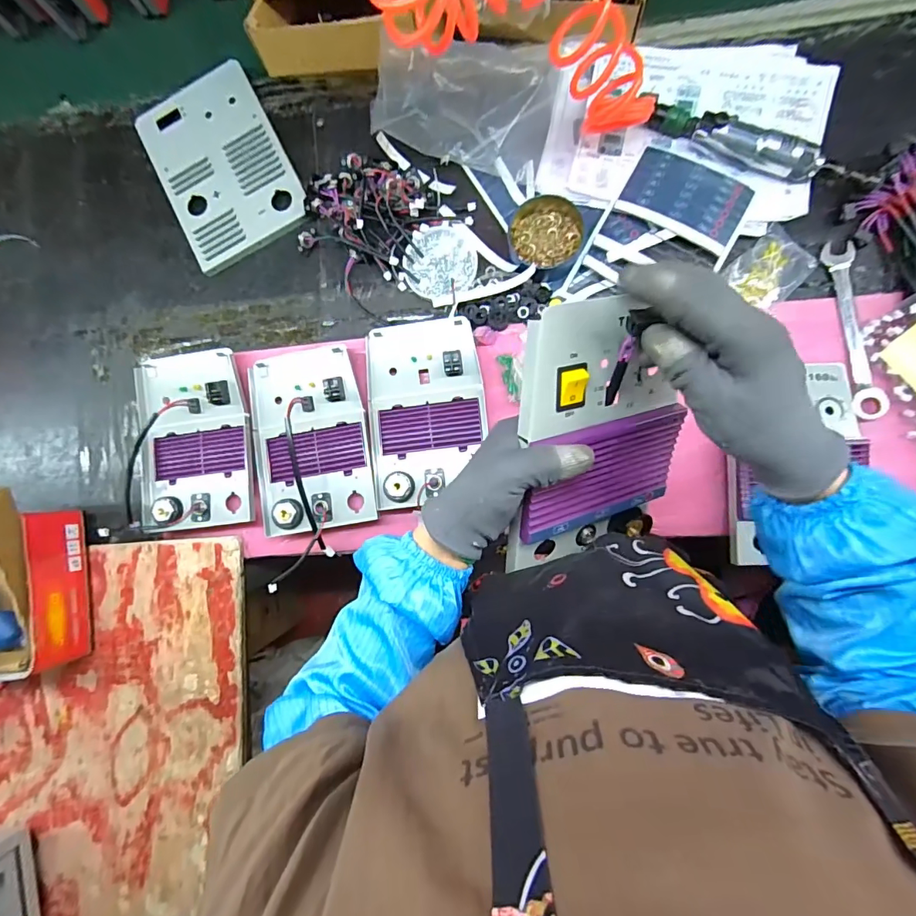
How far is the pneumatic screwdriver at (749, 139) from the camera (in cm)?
58.1
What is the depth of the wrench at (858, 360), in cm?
55.9
